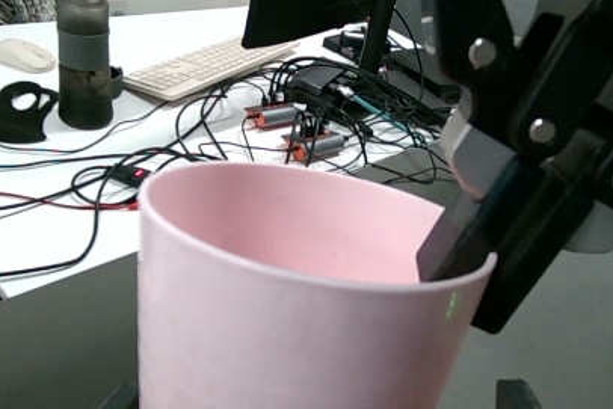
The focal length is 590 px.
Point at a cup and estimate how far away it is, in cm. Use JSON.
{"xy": [286, 344], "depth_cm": 10.4}
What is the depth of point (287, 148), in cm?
98.7
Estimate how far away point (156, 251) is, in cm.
10.8
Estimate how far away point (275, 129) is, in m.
1.031
